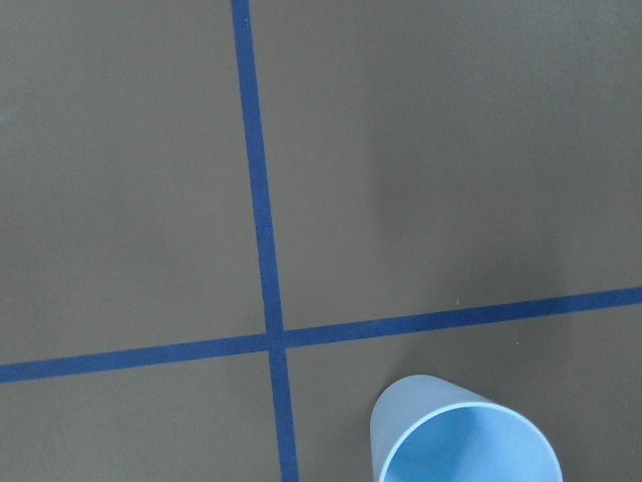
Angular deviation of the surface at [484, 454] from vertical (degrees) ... 11 degrees
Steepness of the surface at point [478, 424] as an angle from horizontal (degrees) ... 76 degrees
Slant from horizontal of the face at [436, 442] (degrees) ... 14 degrees
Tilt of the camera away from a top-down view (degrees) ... 3 degrees
